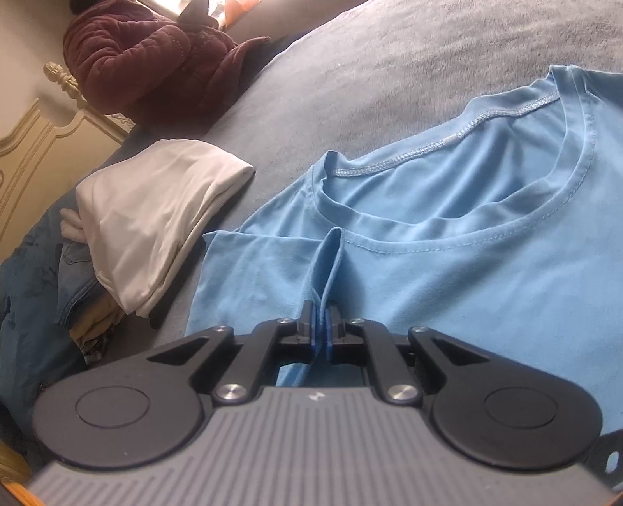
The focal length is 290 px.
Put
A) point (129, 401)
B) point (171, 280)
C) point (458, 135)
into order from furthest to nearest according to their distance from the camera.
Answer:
1. point (171, 280)
2. point (458, 135)
3. point (129, 401)

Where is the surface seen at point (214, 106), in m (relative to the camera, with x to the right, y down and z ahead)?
(-0.252, -0.369, 0.607)

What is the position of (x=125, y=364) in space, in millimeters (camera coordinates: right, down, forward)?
(-52, 29, 62)

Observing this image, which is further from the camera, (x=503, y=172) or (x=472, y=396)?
(x=503, y=172)

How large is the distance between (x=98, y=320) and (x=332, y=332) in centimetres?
41.1

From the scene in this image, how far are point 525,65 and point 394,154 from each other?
0.142m

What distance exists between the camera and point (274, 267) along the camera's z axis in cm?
19.9

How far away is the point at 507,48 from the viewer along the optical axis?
0.537 ft

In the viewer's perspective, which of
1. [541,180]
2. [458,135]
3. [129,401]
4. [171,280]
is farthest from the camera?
[171,280]

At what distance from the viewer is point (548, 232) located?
0.329ft

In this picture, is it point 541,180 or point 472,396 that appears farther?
point 541,180

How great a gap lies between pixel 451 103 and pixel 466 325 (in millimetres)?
164

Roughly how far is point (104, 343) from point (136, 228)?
9.17 inches

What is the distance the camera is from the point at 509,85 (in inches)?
5.87

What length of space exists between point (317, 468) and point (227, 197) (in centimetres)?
31.1

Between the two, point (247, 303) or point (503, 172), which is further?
point (247, 303)

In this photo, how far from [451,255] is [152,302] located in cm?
30.7

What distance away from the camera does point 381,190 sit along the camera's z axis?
178 mm

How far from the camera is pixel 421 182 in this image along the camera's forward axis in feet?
0.530

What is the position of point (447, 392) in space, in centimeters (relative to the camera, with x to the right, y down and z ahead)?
(3.0, 3.1, 5.7)

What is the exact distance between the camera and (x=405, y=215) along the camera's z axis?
160 mm

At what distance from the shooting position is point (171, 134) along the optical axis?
0.602 m

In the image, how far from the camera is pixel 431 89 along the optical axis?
20.2 cm
